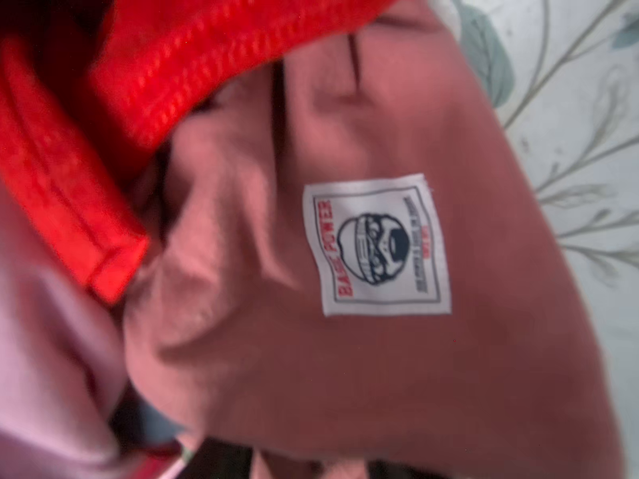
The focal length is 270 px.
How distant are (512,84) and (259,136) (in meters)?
0.077

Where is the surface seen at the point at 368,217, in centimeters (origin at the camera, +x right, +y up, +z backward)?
(1.3, 0.6, -7.1)

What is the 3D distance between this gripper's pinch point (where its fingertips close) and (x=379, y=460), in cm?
3.7

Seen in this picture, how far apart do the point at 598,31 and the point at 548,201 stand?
0.043 metres

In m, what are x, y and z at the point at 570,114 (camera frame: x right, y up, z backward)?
(0.071, 0.033, -0.078)

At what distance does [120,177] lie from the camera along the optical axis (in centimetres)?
6.4

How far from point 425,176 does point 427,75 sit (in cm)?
2.6

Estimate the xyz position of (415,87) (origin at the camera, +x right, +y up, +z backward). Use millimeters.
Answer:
(26, 39, -74)

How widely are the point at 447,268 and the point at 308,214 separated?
0.039 meters

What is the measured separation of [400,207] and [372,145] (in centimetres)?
1.7

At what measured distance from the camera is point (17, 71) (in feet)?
0.173

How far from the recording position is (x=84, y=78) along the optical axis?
58mm

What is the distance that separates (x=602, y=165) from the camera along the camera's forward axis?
0.077 meters

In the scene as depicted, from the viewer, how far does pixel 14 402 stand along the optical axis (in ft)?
0.159

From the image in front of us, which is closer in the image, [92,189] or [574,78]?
[92,189]

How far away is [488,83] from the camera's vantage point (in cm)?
8.4

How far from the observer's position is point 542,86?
0.260 feet

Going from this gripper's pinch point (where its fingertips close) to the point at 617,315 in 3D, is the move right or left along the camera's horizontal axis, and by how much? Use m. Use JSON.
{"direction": "right", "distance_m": 0.089}

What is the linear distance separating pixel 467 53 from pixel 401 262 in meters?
0.067

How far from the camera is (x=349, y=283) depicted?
6.9 cm

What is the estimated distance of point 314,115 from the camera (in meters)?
0.070

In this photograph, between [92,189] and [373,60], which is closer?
[92,189]

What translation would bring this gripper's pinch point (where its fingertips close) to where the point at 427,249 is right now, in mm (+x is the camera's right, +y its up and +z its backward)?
(32, 46, 24)
